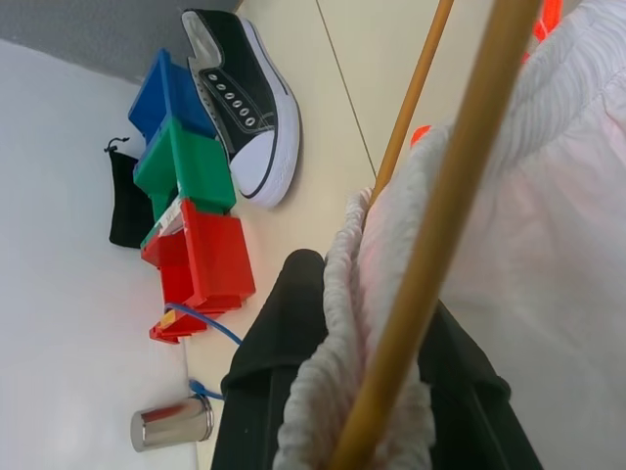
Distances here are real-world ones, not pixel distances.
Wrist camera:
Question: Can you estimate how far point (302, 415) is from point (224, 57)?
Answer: My estimate is 0.465 m.

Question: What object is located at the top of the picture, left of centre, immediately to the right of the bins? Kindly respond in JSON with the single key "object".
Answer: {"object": "black and white sneaker"}

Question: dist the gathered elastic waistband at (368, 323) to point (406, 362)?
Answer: About 0.016 m apart.

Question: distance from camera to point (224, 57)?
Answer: Maybe 0.448 m.

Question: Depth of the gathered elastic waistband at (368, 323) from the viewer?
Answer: It's roughly 0.080 m from the lens.

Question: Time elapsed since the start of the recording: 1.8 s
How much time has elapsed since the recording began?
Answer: The elapsed time is 1.8 s.

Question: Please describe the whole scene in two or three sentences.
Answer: White fabric with a gathered edge and two thin brown rods fill much of the foreground, with black gripper parts visible at the bottom. On the pale surface beyond are a black and white sneaker, a row of blue, green and red plastic bins, and a shiny metal cylinder. A small black pouch with a cord lies or hangs against the white area at the left.

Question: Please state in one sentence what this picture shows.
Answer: The picture shows a close view of white gathered fabric and two thin brown rods, with a black and white sneaker and coloured plastic bins on a pale surface behind them.

